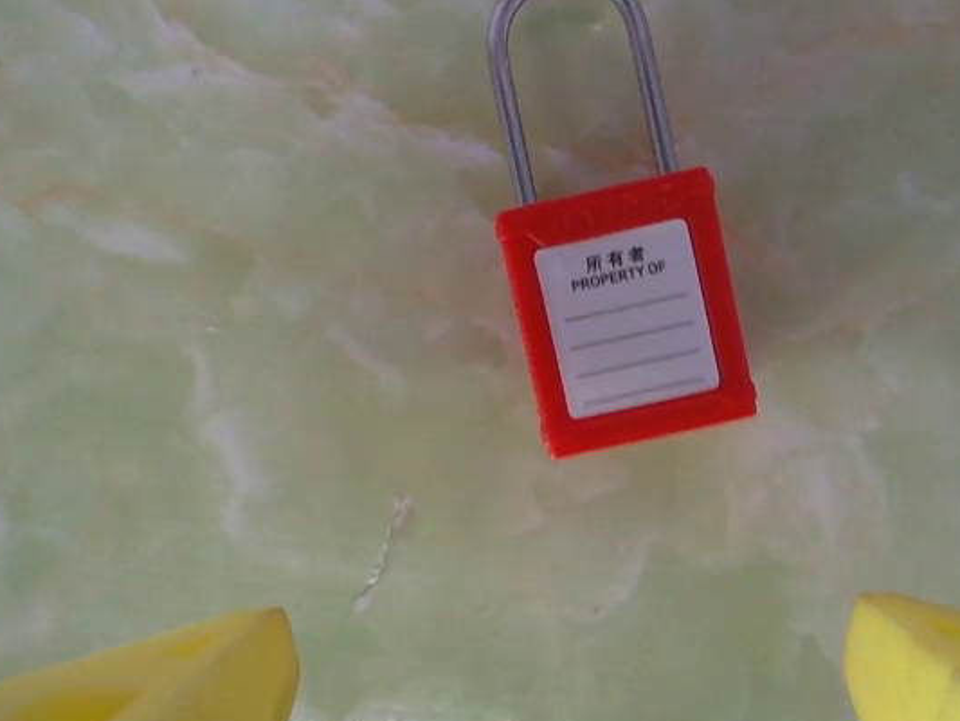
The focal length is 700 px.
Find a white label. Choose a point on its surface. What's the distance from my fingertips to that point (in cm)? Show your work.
Where the fingertips would meet: pixel (569, 634), depth ≈ 9.3 cm
White label: pixel (620, 291), depth ≈ 12.3 cm
Ahead = object depth - fingertip depth = 12.3 - 9.3 = 3.0 cm
Right of the fingertips ≈ 0.9 cm
Down from the fingertips ≈ -4.8 cm
Total distance = √(ahead² + right² + down²) = √(3.0² + 0.9² + (-4.8)²) = 5.7 cm
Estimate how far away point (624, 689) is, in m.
0.150
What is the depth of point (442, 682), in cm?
15.1
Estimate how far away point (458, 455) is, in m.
0.146
